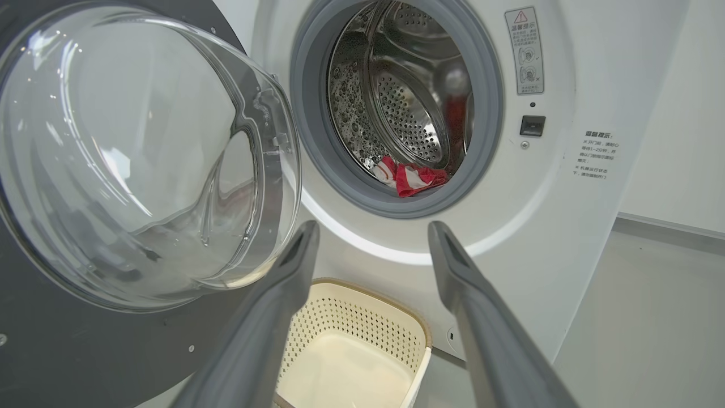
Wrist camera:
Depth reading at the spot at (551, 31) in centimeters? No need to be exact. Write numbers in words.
twenty-three centimetres
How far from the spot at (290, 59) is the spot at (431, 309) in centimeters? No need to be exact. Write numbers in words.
forty-five centimetres
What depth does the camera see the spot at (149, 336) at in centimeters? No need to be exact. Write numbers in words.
twenty-three centimetres
